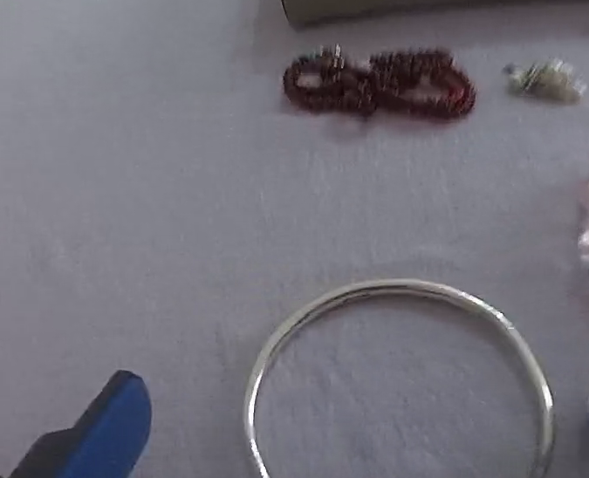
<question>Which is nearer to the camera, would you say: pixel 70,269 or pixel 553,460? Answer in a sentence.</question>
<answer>Pixel 553,460 is the nearer one.</answer>
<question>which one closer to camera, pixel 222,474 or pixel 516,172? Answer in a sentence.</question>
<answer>Pixel 222,474 is the nearer one.</answer>
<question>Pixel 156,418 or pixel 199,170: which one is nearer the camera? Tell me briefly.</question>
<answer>Closer: pixel 156,418</answer>
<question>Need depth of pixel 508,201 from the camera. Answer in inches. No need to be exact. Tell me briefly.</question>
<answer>About 6 inches from the camera.</answer>
